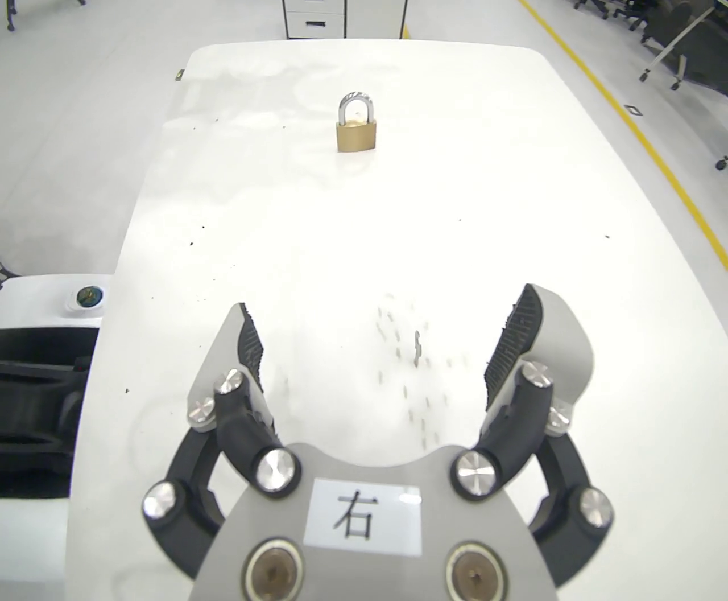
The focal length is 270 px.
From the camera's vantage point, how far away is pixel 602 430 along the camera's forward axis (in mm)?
201

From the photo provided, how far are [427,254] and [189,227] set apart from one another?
24.0 cm

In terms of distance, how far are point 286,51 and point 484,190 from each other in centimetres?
40.1

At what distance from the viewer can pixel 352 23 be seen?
5.155 feet

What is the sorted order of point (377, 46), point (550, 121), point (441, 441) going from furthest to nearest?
point (377, 46) > point (550, 121) > point (441, 441)

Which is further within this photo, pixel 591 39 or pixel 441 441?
pixel 591 39

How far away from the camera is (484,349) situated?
0.728 ft

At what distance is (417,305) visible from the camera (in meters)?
0.24

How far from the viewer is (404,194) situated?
0.960ft

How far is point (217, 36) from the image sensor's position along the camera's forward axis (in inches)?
71.59

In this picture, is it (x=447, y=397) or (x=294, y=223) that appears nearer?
(x=447, y=397)

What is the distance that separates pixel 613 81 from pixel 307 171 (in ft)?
9.55

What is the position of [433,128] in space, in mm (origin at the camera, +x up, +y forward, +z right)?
(201, 343, 80)

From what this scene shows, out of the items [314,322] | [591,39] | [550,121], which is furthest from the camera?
[591,39]

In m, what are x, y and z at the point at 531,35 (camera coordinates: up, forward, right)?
(2.130, 2.162, 1.359)

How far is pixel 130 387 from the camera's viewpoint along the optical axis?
7.87 inches

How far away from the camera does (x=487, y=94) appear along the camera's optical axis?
0.38 metres

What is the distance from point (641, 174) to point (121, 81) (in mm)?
3267

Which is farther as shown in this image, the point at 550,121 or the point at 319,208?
the point at 550,121

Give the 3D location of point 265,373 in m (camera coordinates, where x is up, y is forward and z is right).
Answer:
(-0.068, 0.208, -0.082)

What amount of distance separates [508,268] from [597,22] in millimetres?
4153

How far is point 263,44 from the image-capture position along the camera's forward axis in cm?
43.3

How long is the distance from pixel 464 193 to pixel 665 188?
202.0 centimetres
